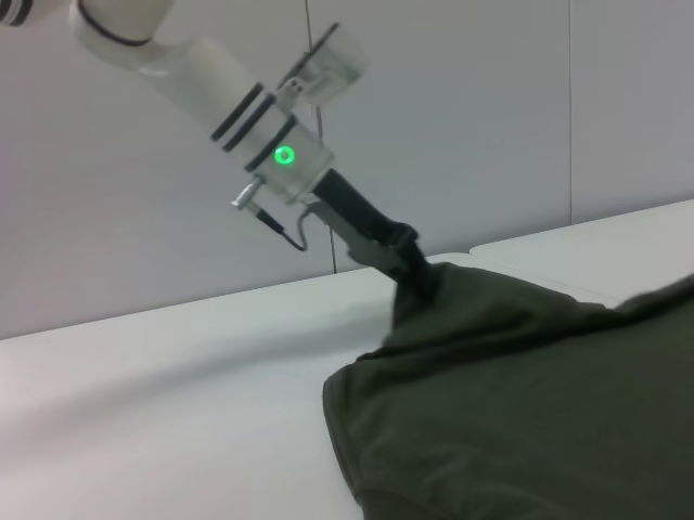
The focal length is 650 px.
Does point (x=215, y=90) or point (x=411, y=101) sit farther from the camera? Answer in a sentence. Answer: I think point (x=411, y=101).
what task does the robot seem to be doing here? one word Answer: Folding
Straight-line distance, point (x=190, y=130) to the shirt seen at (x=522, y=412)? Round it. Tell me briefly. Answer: Looks like 50 cm.
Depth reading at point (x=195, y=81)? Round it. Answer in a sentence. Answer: I'd estimate 53 cm.
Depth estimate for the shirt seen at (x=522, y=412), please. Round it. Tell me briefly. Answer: 44 cm from the camera.
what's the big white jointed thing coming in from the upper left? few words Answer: A robot arm
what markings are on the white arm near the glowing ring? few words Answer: Dark bands around it
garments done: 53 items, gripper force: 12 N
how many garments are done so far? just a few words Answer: 53 items
